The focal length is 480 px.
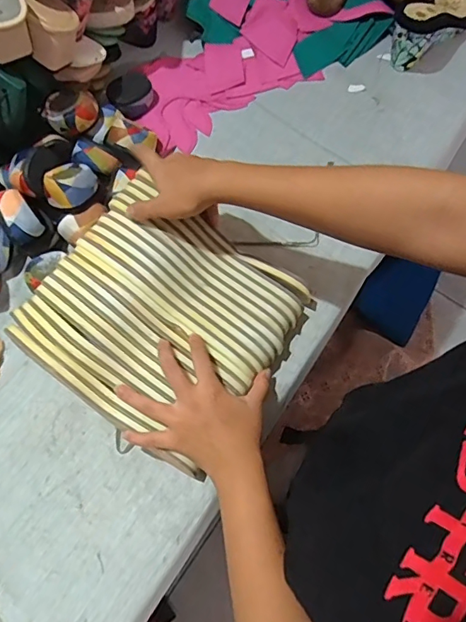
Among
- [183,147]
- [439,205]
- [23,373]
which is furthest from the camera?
[183,147]

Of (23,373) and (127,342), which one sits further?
(23,373)

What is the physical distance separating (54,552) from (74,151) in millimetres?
457

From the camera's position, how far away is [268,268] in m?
0.541

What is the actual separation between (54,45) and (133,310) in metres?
0.312

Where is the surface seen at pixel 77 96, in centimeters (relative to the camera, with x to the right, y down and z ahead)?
(-19.5, -26.8, 58.7)

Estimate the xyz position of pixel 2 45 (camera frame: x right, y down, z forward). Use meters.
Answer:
(-0.249, -0.287, 0.506)

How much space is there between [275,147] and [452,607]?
1.919 ft

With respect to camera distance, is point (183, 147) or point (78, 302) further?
point (183, 147)

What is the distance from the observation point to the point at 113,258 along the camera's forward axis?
51.1 centimetres

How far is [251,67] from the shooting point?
0.674 m

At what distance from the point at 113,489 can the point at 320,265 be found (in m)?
0.347

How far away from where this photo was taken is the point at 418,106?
65.7 centimetres

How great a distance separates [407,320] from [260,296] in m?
0.770

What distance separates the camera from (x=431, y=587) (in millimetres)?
188

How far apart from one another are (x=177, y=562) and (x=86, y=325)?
0.842 feet

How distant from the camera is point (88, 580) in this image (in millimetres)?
502

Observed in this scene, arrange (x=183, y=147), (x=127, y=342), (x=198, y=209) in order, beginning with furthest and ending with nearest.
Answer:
(x=183, y=147)
(x=127, y=342)
(x=198, y=209)

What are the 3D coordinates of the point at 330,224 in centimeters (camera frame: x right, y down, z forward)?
(8.1, -7.2, 39.2)

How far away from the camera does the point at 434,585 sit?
0.188 m

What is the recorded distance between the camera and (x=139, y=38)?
0.683m

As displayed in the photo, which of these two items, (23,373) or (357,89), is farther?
(357,89)

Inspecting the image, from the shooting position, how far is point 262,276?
541mm
